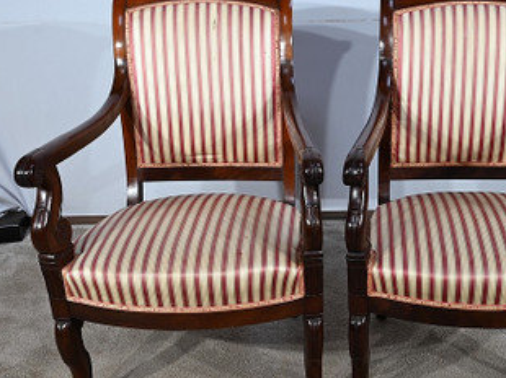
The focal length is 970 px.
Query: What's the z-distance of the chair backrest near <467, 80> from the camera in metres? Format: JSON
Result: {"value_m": 2.14}
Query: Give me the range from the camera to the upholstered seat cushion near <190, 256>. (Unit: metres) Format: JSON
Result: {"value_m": 1.91}
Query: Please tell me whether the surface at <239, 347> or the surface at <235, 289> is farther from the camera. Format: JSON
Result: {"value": "surface at <239, 347>"}
